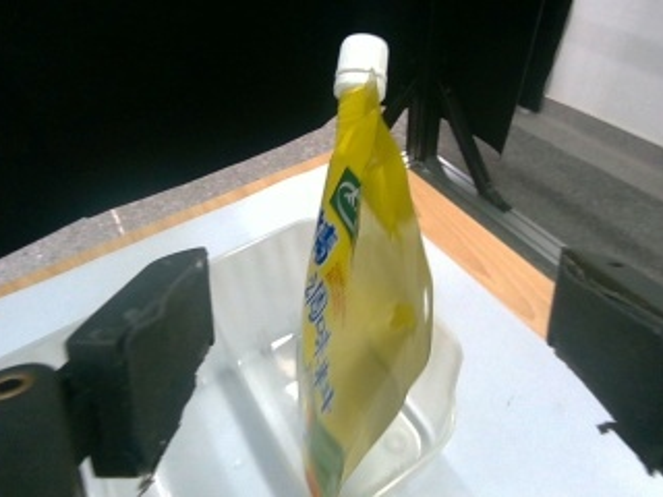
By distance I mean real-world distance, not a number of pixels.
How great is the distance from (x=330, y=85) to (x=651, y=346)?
140.2 centimetres

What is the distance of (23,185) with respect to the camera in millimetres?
1090

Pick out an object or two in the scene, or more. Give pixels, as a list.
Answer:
- yellow spouted pouch (361,301)

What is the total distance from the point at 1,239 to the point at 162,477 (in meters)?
1.15

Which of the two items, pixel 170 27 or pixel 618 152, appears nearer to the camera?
pixel 170 27

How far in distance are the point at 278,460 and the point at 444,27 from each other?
48.19 inches

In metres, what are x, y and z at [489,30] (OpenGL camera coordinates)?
(0.398, 0.548, -1.111)

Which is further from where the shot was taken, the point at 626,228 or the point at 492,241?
the point at 626,228

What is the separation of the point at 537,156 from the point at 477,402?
1436 millimetres

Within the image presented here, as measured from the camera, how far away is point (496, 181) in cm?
144.1

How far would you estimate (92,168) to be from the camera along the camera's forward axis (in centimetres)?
115.3

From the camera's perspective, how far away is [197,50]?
1.09 meters

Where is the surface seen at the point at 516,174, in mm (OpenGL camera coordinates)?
(608, 241, -1456)

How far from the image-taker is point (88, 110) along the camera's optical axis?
1056 millimetres

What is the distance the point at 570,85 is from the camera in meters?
1.54

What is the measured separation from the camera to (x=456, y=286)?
0.35 metres

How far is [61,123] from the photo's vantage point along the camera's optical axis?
3.420 feet

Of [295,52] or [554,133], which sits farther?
[554,133]
